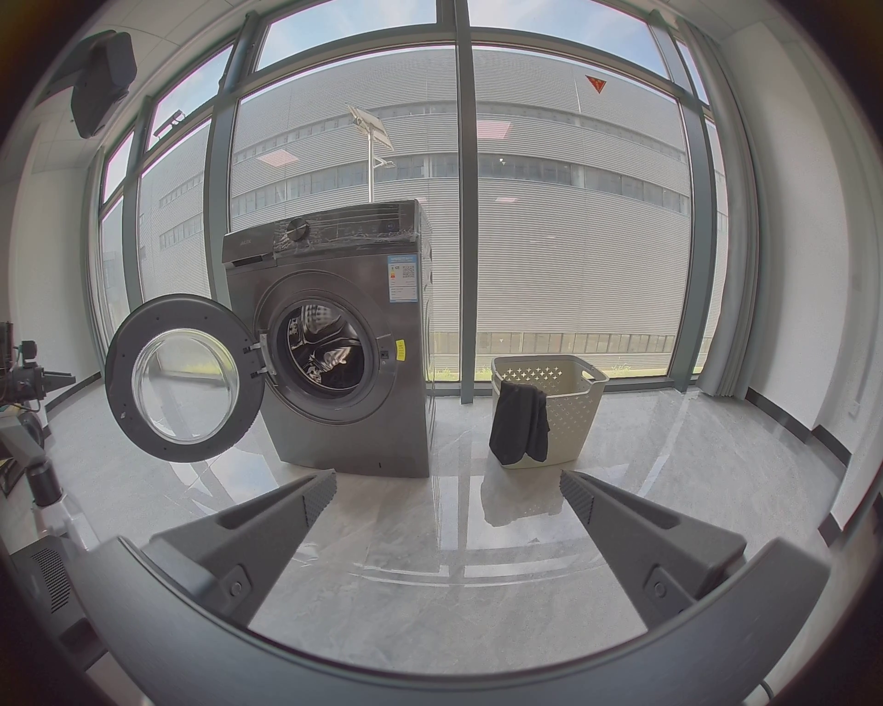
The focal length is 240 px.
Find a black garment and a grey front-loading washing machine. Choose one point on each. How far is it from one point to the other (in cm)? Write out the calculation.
Black garment: pixel (517, 420), depth ≈ 66.4 cm
Grey front-loading washing machine: pixel (335, 335), depth ≈ 69.1 cm
Offset across the image ≈ 60.1 cm
Depth offset = 69.1 - 66.4 = 2.7 cm
Straight-line distance = sqrt(offset across the image^2 + depth offset^2) = sqrt(60.1^2 + 2.7^2) = 60.2 cm
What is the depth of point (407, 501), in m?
0.681
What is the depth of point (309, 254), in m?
0.512
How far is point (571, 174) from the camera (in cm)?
93.7
